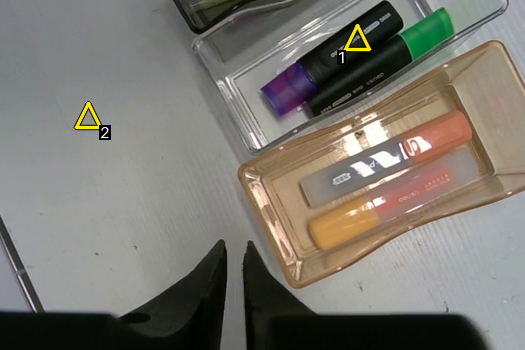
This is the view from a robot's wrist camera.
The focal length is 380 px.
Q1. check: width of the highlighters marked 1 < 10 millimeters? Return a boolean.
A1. False

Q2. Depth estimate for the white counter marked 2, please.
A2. 307 millimeters

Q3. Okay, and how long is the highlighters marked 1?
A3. 106 millimeters

